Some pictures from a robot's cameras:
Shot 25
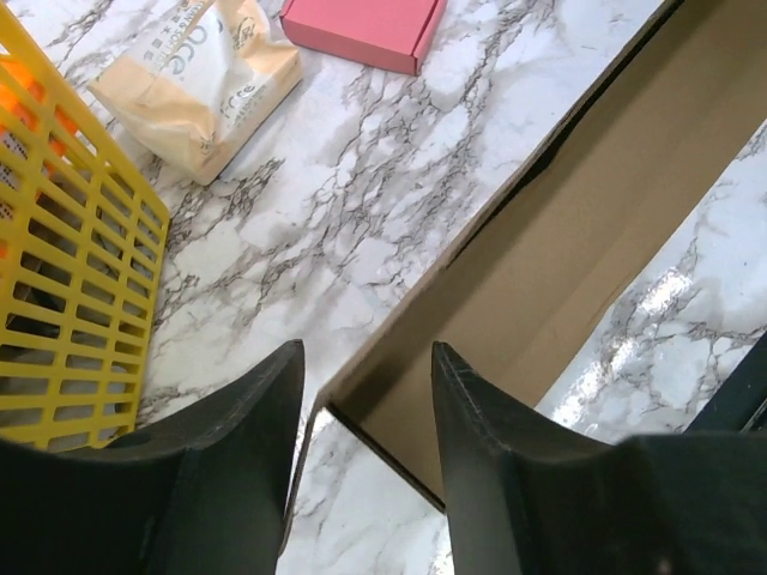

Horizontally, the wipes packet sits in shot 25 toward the left.
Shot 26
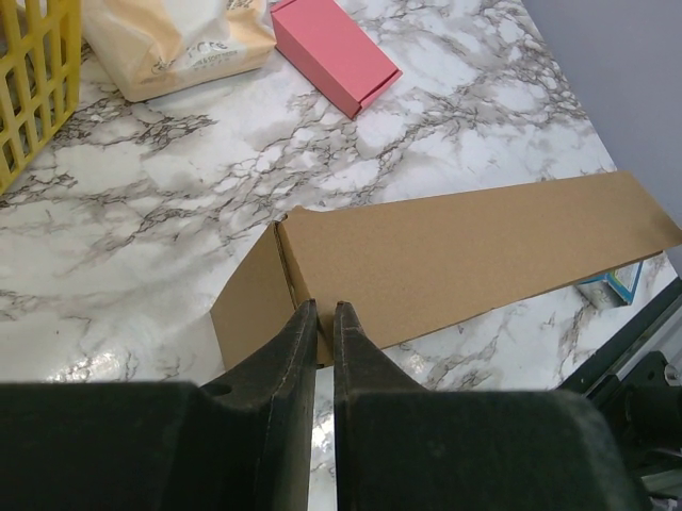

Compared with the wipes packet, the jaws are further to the right in the image.
